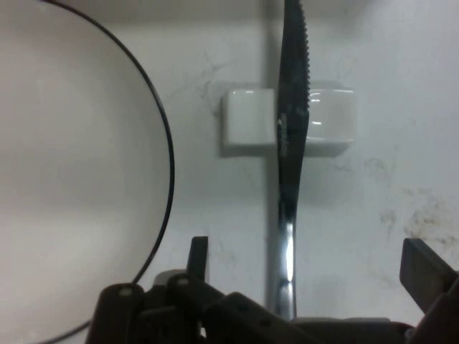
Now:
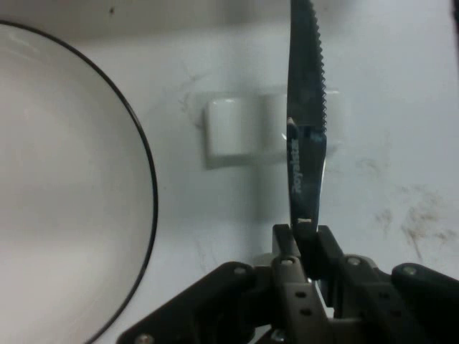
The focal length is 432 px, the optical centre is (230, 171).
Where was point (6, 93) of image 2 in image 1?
[33, 67]
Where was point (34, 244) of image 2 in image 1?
[48, 214]
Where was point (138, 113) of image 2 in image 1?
[159, 97]
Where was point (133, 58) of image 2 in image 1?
[157, 43]
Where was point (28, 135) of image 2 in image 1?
[51, 110]
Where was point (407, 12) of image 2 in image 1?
[426, 20]
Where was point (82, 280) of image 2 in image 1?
[92, 254]
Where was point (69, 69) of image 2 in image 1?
[97, 49]
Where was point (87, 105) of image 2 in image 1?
[111, 85]
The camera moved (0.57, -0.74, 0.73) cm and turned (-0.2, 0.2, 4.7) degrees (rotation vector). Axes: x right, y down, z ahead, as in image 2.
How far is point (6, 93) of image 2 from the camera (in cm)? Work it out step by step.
Match in image 1: (33, 67)
Lens distortion: small
Without the rotation = (33, 67) rotated by (0.2, -0.2, -4.7) degrees = (23, 82)
Shift in x = 23 - 6 = 17 px
Pixels from centre = 23 - 230 = -207 px
Depth = (focal length * move right - pixels from centre * move ahead) / shift = (432 * 0.57 - (-207) * 0.73) / 17 = (246.24 - (-151.11)) / 17 = 397.35 / 17 = 23.4 cm
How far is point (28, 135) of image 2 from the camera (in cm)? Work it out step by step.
Match in image 1: (51, 110)
Lens distortion: small
Without the rotation = (51, 110) rotated by (0.2, -0.2, -4.7) degrees = (45, 123)
Shift in x = 45 - 28 = 17 px
Pixels from centre = 45 - 230 = -185 px
Depth = (focal length * move right - pixels from centre * move ahead) / shift = (432 * 0.57 - (-185) * 0.73) / 17 = (246.24 - (-135.05)) / 17 = 381.29 / 17 = 22.4 cm
